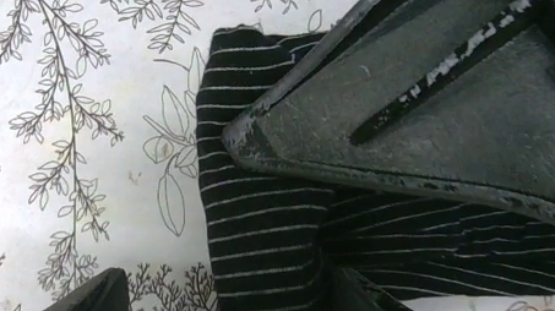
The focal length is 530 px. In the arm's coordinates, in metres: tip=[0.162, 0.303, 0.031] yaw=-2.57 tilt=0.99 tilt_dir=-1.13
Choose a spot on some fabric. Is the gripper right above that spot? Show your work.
Fabric: pixel (431, 246)
Spot straight below the gripper: (226, 280)
Gap right in the picture ≈ 0.073 m
Gap up in the picture ≈ 0.010 m
Picture right, in the arm's axes = (cos(yaw), sin(yaw)) = (cos(-2.57), sin(-2.57)) = (-0.841, -0.541)
Picture up, in the arm's axes = (-sin(yaw), cos(yaw)) = (0.541, -0.841)
Move = gap right × picture right + gap up × picture up = 0.073 × (-0.841, -0.541) + 0.010 × (0.541, -0.841) = (-0.056, -0.048) m
Goal = tip + move = (0.162, 0.303) + (-0.056, -0.048) = (0.106, 0.255) m
Distance to move = √((-0.056)² + (-0.048)²) = 0.074 m
Lined up (within 0.02 m)? 0.074 ≥ 0.02, so no
